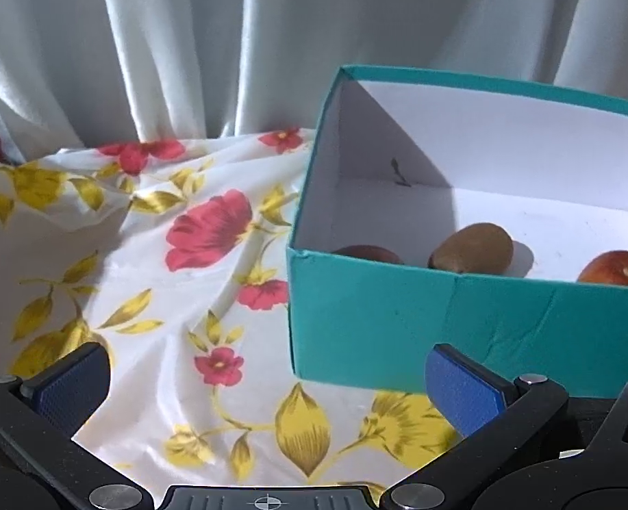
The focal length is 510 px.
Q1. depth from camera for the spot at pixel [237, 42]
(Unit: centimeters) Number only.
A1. 41.8

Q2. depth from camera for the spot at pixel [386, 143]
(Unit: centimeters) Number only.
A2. 41.3

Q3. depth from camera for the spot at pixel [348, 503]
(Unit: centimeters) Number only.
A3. 6.5

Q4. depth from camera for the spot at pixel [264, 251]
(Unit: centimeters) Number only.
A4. 38.1

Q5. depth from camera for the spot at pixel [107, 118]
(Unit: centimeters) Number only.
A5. 46.9

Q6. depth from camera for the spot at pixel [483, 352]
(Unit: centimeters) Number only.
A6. 25.5

